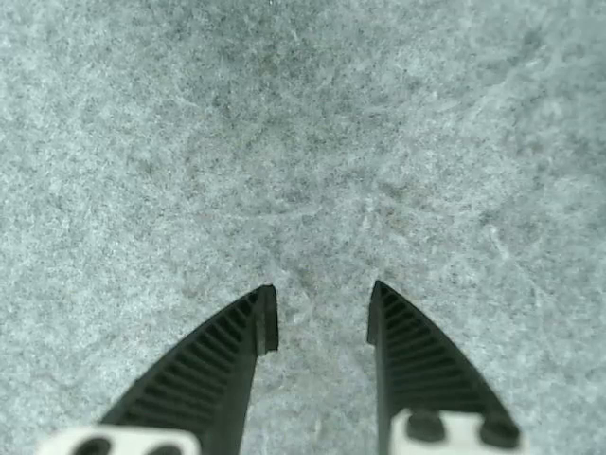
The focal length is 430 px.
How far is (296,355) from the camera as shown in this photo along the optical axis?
189 mm

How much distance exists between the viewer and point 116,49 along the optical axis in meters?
0.17

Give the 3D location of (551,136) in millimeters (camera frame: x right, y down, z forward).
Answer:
(97, -36, 166)

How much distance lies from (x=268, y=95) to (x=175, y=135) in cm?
4.0

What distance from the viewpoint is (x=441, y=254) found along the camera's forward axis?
178 mm

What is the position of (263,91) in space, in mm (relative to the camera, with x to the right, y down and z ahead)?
(-15, -53, 166)

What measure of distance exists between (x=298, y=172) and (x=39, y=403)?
0.16m

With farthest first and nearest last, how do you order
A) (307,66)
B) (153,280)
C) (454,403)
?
(153,280)
(307,66)
(454,403)

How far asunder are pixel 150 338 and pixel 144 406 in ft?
0.38

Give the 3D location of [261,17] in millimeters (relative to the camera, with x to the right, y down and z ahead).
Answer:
(-15, -79, 161)

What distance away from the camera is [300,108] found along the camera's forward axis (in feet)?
0.55

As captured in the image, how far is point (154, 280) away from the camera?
7.26 inches

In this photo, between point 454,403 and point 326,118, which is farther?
point 326,118

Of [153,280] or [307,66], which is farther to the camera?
[153,280]

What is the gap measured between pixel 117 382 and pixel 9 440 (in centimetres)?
6.6

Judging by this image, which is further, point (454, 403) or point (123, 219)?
point (123, 219)

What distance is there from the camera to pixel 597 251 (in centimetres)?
17.5

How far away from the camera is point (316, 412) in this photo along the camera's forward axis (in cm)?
19.5

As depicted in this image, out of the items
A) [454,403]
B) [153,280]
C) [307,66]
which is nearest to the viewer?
[454,403]

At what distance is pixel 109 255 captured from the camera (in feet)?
0.60

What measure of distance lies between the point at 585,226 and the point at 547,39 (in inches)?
2.93

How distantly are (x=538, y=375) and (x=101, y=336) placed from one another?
0.635 feet

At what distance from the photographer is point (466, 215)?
0.571 ft
